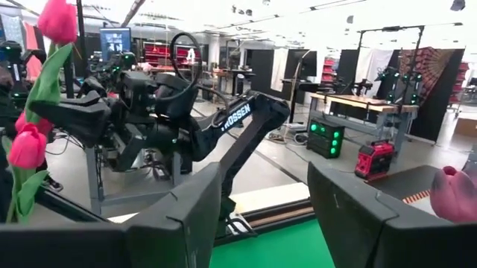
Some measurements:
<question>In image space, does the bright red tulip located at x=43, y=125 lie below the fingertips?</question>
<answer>no</answer>
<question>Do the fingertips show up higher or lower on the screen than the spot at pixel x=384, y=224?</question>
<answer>higher</answer>
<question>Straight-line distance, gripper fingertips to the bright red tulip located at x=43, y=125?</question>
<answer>298 millimeters</answer>
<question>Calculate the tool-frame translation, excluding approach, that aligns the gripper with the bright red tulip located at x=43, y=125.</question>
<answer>left 241 millimeters, then down 37 millimeters</answer>
